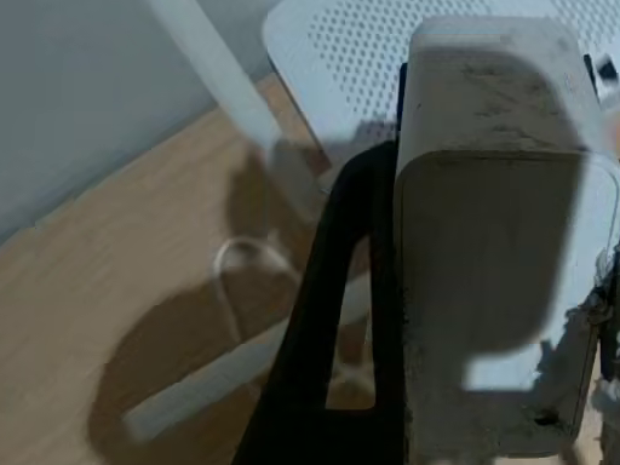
1. How far does pixel (412,1) sit from the adapter at pixel (501,223)?
[A] 17.6 centimeters
[B] 25.6 centimeters
[B] 25.6 centimeters
2. How far off is the adapter at pixel (501,223) from whoever took this picture?
[A] 2.0 centimeters
[B] 9.9 centimeters
[C] 3.4 centimeters
[D] 5.8 centimeters
[B] 9.9 centimeters
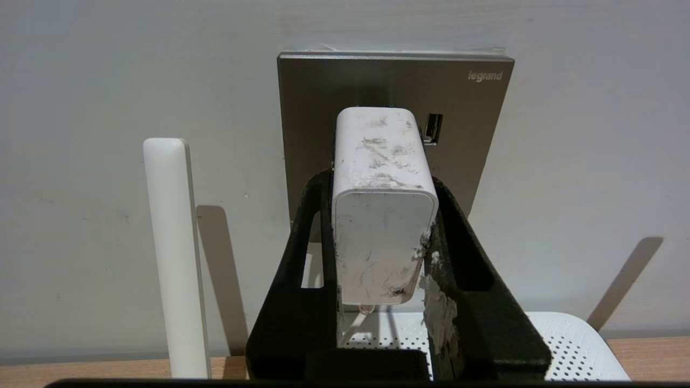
3. How far does the wall socket at pixel (464,145) sit from pixel (37,360)?
[A] 14.1 centimeters
[B] 28.5 centimeters
[B] 28.5 centimeters
4. How far off is the router at pixel (566,345) from whoever took this picture?
[A] 19.8 centimeters
[B] 30.7 centimeters
[A] 19.8 centimeters
